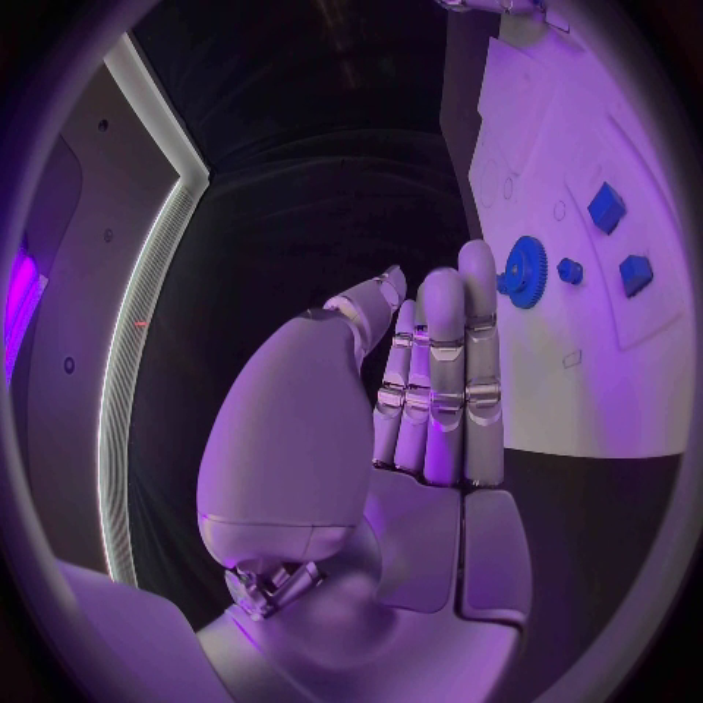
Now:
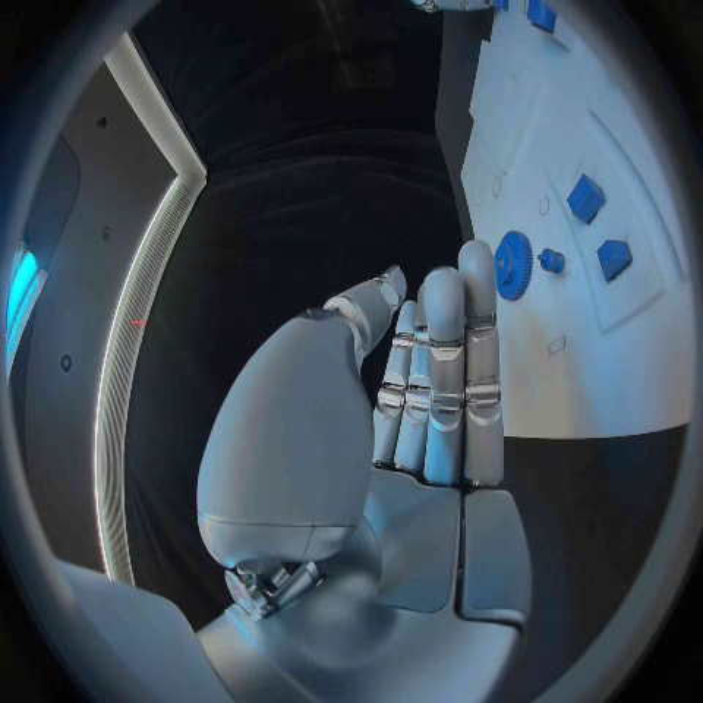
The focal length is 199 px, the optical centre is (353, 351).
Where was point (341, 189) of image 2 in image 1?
[345, 189]
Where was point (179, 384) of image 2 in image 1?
[182, 387]
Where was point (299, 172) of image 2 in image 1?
[302, 172]
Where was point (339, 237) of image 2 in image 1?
[342, 239]
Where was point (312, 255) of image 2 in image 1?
[316, 257]
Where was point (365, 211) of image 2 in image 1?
[369, 212]
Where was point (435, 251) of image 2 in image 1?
[441, 252]
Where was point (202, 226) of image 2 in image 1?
[205, 227]
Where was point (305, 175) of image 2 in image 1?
[308, 175]
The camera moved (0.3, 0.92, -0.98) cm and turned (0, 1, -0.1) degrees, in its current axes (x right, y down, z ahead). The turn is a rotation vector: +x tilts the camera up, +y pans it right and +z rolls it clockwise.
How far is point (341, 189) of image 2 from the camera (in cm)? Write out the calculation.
Match in image 1: (345, 189)
Lens distortion: too large to triangulate
Estimated depth ≈ 78.0 cm
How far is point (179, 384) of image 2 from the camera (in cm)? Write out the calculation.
Match in image 1: (182, 387)
Lens distortion: too large to triangulate
Estimated depth ≈ 70.4 cm
